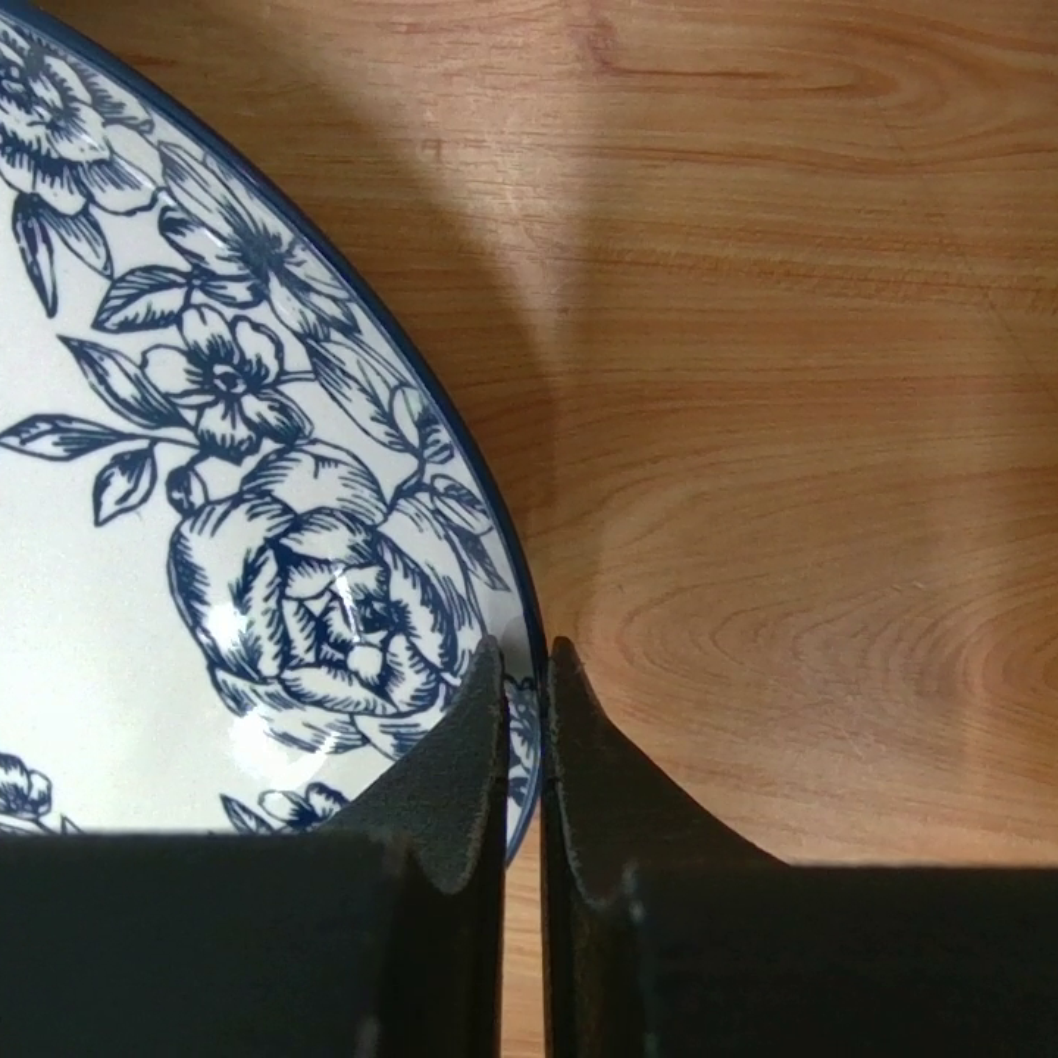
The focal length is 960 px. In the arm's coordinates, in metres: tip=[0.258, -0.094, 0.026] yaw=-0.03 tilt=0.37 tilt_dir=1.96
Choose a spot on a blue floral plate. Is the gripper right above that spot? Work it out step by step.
Blue floral plate: at (55, 560)
Where the gripper would land: (550, 584)
Gap right in the picture ≈ -0.088 m
Gap up in the picture ≈ 0.001 m
Picture right, in the arm's axes = (cos(yaw), sin(yaw)) = (cos(-0.03), sin(-0.03)) = (1.000, -0.030)
Picture up, in the arm's axes = (-sin(yaw), cos(yaw)) = (0.030, 1.000)
Move = gap right × picture right + gap up × picture up = -0.088 × (1.000, -0.030) + 0.001 × (0.030, 1.000) = (-0.088, 0.004) m
New position = tip + move = (0.258, -0.094) + (-0.088, 0.004) = (0.170, -0.090) m
Length of the move = √((-0.088)² + 0.004²) = 0.088 m
Lined up (within 0.02 m)? 0.088 ≥ 0.02, so no
